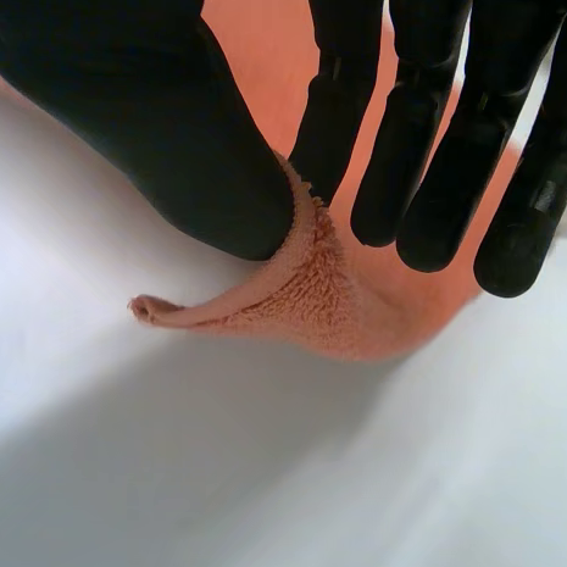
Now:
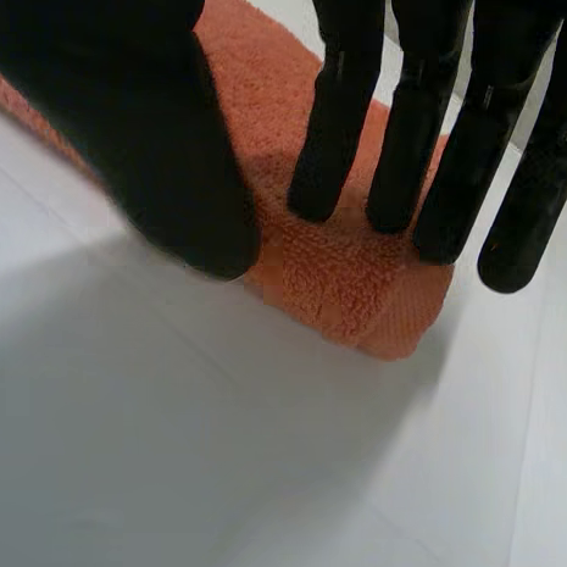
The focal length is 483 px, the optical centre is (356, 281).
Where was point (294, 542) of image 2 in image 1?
out of view
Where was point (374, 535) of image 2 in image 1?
out of view
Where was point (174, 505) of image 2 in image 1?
out of view
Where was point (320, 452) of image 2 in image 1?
out of view
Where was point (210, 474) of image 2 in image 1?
out of view
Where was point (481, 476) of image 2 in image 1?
out of view
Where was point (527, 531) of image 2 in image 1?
out of view
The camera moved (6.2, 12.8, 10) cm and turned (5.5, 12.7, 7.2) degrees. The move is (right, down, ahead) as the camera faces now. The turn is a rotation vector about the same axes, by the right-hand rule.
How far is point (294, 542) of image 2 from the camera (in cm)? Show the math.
Match in image 1: out of view, so can't triangulate
Depth ≈ 10.4 cm
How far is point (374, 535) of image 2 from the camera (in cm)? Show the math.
Match in image 1: out of view, so can't triangulate
Depth ≈ 11.5 cm
